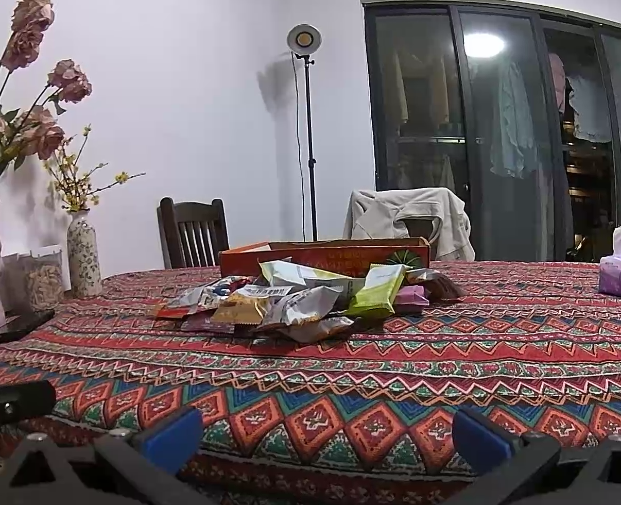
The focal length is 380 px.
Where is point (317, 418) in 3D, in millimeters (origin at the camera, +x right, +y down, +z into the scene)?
(4, 92, 199)

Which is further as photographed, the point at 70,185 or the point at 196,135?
the point at 196,135

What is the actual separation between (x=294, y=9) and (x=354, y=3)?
1.254 ft

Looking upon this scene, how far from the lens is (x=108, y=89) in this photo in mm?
944

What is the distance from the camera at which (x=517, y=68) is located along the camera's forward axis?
81.32 inches

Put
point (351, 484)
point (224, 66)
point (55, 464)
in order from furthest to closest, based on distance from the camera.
point (224, 66) > point (351, 484) > point (55, 464)

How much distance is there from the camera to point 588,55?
201.4cm

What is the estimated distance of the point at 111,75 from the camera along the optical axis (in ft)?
3.116

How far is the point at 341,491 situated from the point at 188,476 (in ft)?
0.316

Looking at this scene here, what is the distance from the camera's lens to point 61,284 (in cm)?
67.0

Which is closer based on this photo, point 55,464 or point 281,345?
point 55,464

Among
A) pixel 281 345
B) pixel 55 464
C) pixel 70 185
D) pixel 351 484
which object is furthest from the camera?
pixel 70 185

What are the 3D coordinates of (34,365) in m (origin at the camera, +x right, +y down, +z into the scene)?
(-0.296, 0.103, 0.315)

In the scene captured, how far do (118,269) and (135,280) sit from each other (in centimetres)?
13.1

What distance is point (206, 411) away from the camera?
0.215 m

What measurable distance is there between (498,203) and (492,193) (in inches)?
3.25

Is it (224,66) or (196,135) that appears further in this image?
(224,66)

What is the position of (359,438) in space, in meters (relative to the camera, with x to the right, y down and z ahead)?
(0.025, 0.096, 0.181)

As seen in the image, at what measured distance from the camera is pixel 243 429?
19.7 centimetres

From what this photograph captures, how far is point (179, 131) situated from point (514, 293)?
1236 mm

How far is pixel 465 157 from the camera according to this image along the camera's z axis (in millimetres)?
2206

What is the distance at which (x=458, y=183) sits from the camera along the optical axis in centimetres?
224.7

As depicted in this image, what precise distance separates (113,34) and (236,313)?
1.081m
